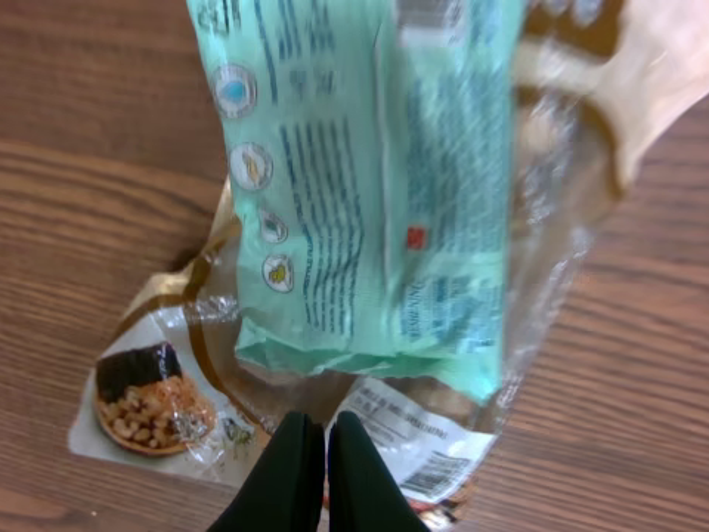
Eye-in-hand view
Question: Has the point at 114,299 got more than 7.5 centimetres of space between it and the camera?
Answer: yes

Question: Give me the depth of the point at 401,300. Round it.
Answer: 13 centimetres, roughly.

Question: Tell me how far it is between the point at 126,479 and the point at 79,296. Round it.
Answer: 9 centimetres or so.

